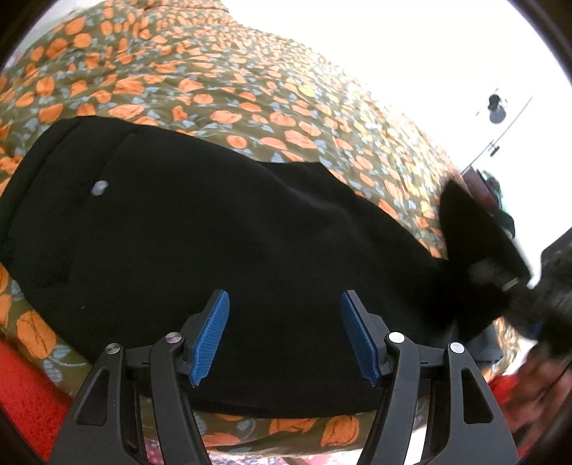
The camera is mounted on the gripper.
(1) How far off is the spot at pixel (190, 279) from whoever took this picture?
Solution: 13.0 centimetres
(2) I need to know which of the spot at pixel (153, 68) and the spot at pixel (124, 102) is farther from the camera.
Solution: the spot at pixel (153, 68)
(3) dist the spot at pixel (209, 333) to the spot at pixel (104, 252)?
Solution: 9.6 centimetres
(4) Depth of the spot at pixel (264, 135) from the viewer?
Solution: 27.7 centimetres
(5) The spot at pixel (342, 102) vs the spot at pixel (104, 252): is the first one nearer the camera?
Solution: no
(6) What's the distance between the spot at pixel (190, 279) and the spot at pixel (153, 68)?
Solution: 43.8 centimetres
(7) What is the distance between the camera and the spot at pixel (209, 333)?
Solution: 8.3 centimetres
